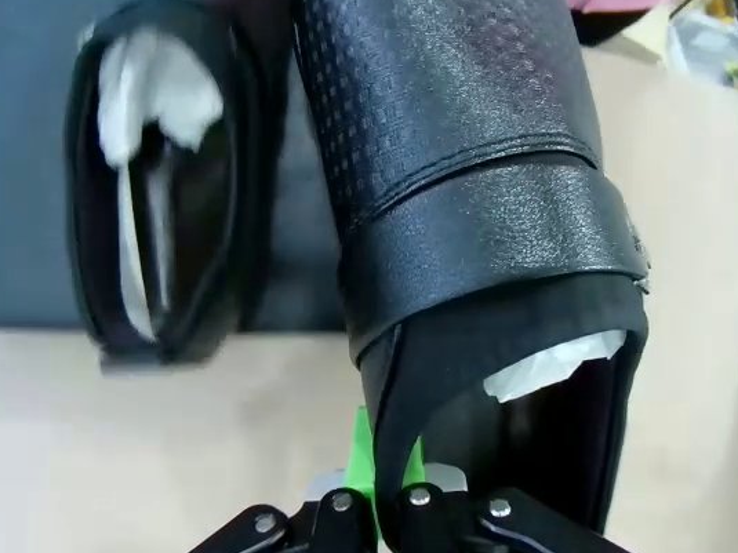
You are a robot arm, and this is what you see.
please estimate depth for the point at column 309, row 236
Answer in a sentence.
From the lens, the point at column 309, row 236 is about 24.1 centimetres away.
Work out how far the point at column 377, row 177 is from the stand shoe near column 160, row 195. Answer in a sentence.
The distance separating the point at column 377, row 177 and the stand shoe near column 160, row 195 is roughly 13.0 centimetres.
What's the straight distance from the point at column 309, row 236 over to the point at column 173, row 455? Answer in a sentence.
The distance from the point at column 309, row 236 to the point at column 173, row 455 is 17.4 centimetres.
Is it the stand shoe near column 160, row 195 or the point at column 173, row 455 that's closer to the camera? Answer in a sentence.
Out of the stand shoe near column 160, row 195 and the point at column 173, row 455, closest to the camera is the stand shoe near column 160, row 195.
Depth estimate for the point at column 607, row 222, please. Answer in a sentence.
The distance between the camera and the point at column 607, row 222 comes out to 9.7 centimetres.
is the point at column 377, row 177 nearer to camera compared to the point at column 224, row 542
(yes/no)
no
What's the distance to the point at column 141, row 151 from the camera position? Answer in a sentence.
The camera is separated from the point at column 141, row 151 by 19.1 centimetres.
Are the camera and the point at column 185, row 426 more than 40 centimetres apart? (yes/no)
no
